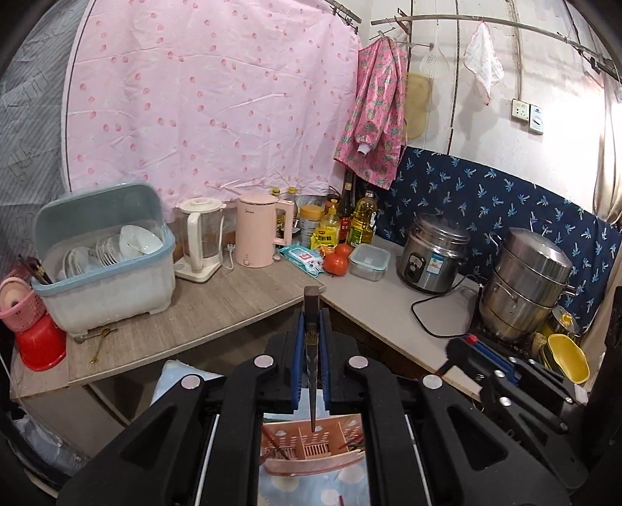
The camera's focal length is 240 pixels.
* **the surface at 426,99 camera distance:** 92.9 cm.
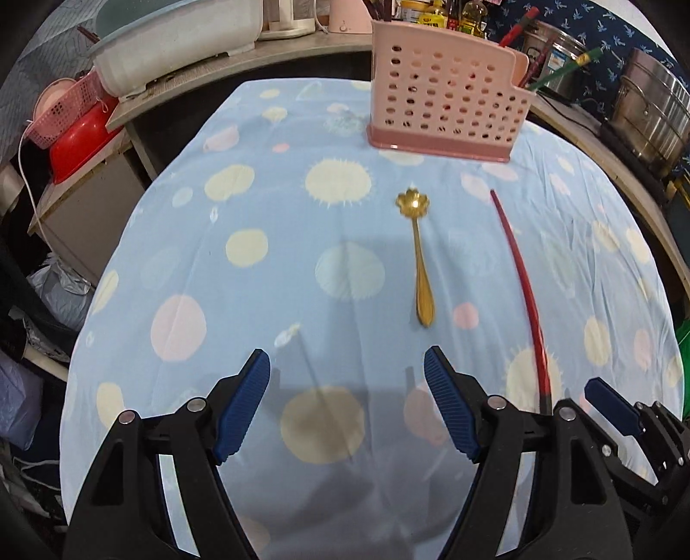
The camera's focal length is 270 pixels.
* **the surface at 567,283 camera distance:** 18.0 cm.
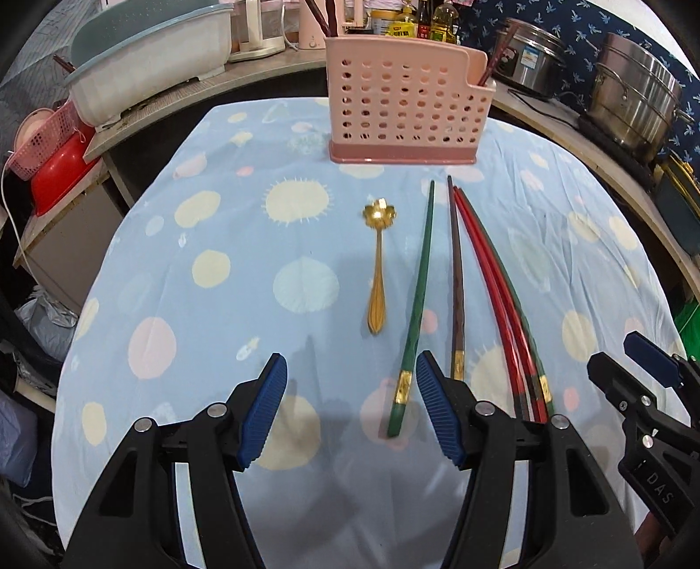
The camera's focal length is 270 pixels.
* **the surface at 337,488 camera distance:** 11.7 cm.
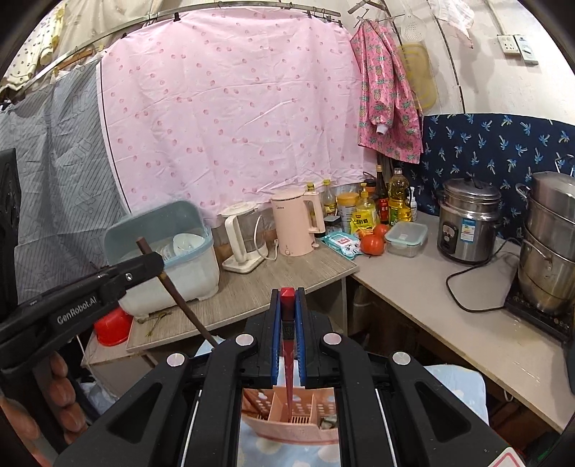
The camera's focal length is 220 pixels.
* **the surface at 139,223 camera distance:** 64.9 cm.
